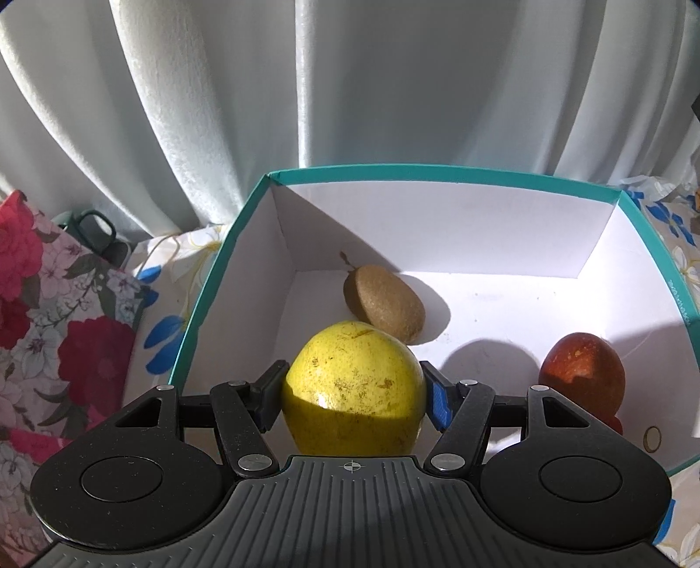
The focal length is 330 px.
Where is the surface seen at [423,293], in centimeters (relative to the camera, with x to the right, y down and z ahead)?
(6.2, 0.4, 27.6)

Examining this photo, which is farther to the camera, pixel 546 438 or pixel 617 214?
pixel 617 214

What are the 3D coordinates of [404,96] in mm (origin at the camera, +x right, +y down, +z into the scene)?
(52, -187, 277)

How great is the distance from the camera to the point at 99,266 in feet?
0.832

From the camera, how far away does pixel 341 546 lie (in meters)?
0.041

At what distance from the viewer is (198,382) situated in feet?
0.475

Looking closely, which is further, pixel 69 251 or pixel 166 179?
pixel 166 179

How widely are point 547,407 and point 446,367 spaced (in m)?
0.154

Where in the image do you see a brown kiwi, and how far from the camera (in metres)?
[384,303], 0.233 metres

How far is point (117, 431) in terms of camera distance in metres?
0.062

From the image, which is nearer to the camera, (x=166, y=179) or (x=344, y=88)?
(x=344, y=88)

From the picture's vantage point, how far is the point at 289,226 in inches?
10.28

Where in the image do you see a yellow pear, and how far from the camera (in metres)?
(352, 385), 0.102 metres

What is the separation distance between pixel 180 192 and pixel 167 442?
34.4 cm

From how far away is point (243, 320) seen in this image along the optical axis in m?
0.201

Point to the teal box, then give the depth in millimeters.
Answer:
[438, 171], 211 millimeters

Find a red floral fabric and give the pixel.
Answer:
(57,332)

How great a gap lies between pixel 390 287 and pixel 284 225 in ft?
0.326

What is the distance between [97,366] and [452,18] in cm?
44.8

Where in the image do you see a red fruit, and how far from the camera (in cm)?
[582, 378], 15.7 cm

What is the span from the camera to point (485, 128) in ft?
1.054

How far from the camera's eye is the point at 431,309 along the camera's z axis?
26.5cm
